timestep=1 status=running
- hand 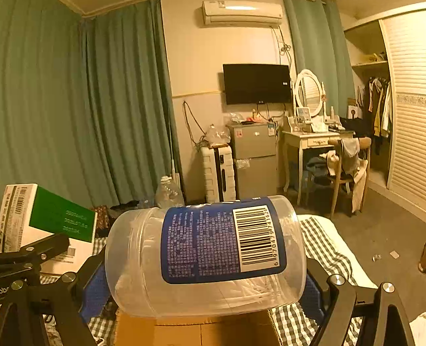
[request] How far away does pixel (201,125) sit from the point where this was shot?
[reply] About 2.05 metres.
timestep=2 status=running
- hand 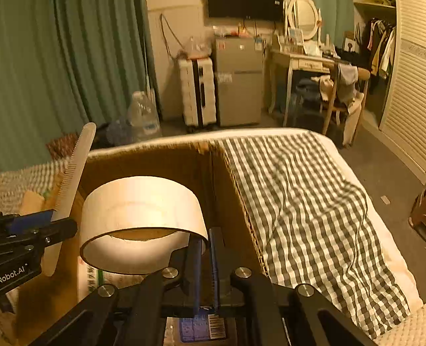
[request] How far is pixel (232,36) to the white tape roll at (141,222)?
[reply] About 1.75 metres.
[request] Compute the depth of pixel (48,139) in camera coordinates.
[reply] About 1.29 metres.
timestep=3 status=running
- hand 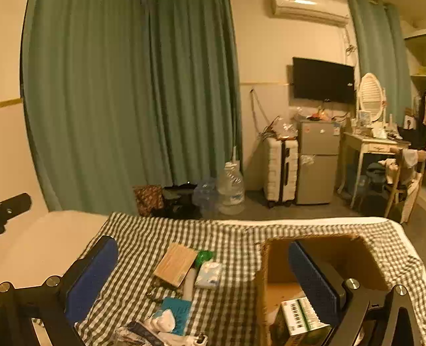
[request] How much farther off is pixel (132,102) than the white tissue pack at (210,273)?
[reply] About 1.19 metres.
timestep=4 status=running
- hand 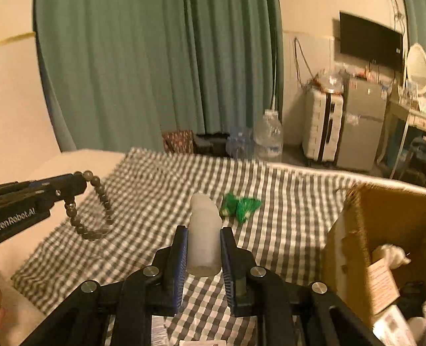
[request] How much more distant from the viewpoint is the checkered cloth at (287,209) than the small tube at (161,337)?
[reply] About 0.19 metres.
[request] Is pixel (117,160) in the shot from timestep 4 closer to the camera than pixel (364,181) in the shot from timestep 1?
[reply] Yes.
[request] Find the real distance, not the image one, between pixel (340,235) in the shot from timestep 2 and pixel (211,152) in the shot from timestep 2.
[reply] About 0.25 metres.
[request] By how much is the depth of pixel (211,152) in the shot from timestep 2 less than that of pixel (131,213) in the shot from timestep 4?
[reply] 0.14 metres.
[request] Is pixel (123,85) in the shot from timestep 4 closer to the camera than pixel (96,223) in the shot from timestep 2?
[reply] No.
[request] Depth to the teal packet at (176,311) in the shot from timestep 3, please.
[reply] About 0.35 metres.
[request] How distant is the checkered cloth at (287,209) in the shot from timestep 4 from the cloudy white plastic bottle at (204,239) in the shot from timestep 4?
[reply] About 0.31 metres.
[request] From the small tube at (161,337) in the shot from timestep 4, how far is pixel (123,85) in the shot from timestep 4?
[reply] About 1.20 metres.
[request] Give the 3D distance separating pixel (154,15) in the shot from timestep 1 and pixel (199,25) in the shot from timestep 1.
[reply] About 0.51 metres.
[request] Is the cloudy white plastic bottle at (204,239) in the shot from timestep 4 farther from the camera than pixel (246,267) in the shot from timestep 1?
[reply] Yes.
